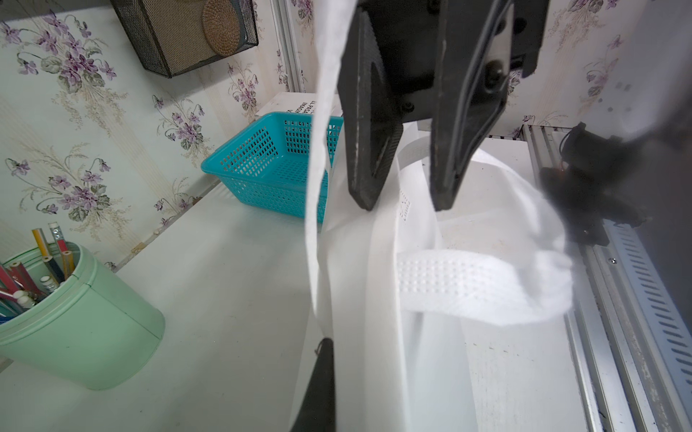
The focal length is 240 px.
Query: Find the distance between the point at 489,44 and the camera.
A: 79 millimetres
B: 120 millimetres
Result: A
Query: What's the camera depth reading for the point at 295,160?
A: 657 millimetres
B: 355 millimetres
Result: A
Query: The point at 231,215 from the point at 89,271, distance?
A: 269 millimetres
B: 138 millimetres
Result: A
Query: What's the depth of the point at 231,215 in this frame?
A: 524 millimetres
B: 364 millimetres
Result: A
Query: camera distance: the point at 89,271 less than the point at 71,30?
A: Yes
B: No
Result: A
Query: Estimate the real-world distance between the point at 612,307 and the point at 295,160.
A: 648 millimetres
B: 1406 millimetres
Result: A
Query: camera to the point at 74,363 distance pls
A: 191 millimetres
B: 97 millimetres
C: 136 millimetres
D: 268 millimetres
Result: D
Query: Judging from the image, how far is the point at 71,30 from the point at 489,44?
A: 598 millimetres
B: 1006 millimetres
Result: A
